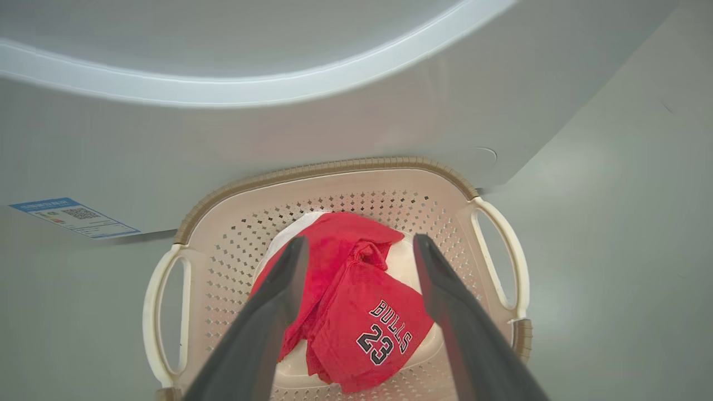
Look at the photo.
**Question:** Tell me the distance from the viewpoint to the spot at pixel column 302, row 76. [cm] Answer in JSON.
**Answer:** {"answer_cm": 19.1}

